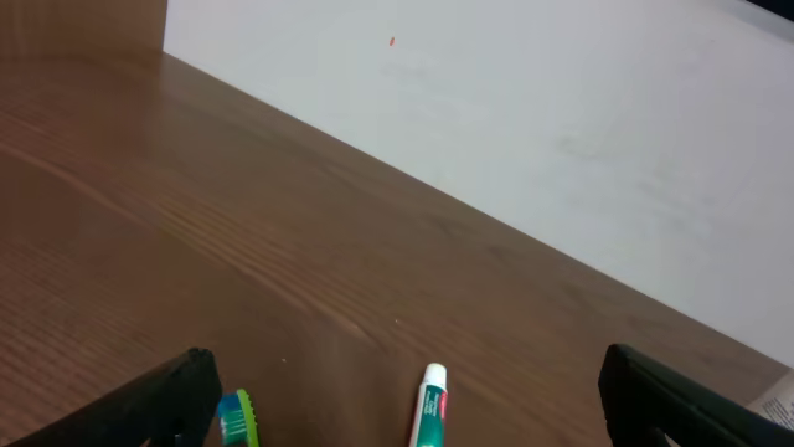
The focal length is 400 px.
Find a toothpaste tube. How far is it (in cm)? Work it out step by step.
Location: (429, 416)
Opposite edges: (415, 404), (446, 406)
Size in the image = √((446 - 415)² + (406 - 404)²) = 31 px
True size ≈ 2.2 cm
Depth = focal length · true size / size in the image = 400 · 2.2 / 31 = 28.4 cm
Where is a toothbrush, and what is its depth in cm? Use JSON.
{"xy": [238, 420], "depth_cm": 22.7}
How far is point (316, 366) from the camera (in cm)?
29.0
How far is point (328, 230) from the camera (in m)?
0.43
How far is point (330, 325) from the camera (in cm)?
32.6
